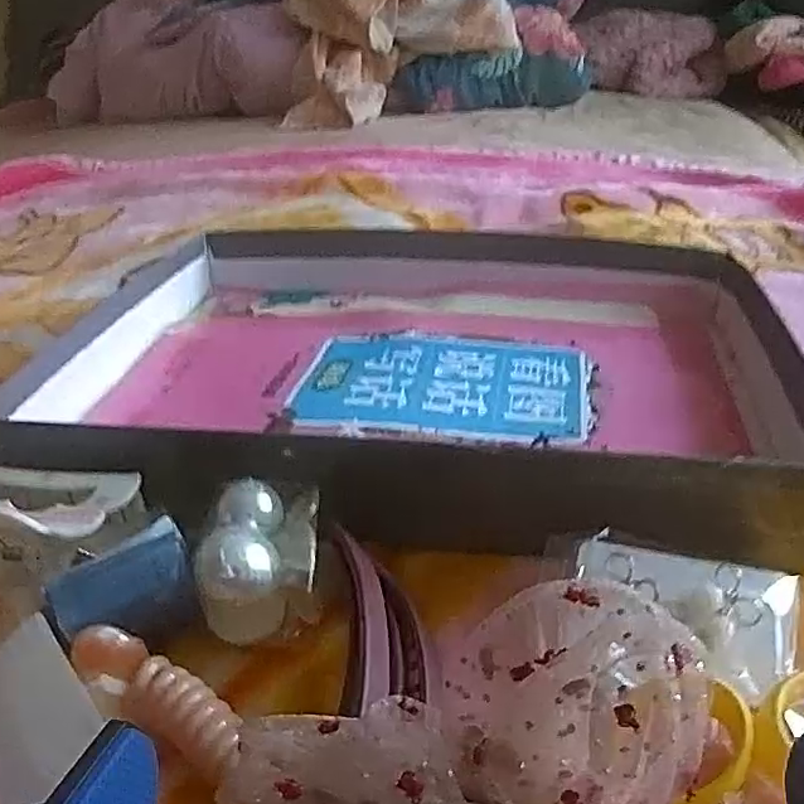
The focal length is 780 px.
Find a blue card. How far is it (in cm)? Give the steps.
Position in the image: (400, 384)
Opposite edges: (303, 378), (588, 398)
Apparent span = √((588 − 303)² + (398 − 378)²) = 286 px
Actual span ≈ 12.3 cm
Distance from the camera = focal length × actual span / apparent span = 780 × 12.3 / 286 = 33.5 cm
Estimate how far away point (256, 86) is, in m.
1.151
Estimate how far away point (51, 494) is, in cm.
22.3
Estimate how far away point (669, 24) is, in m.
1.467
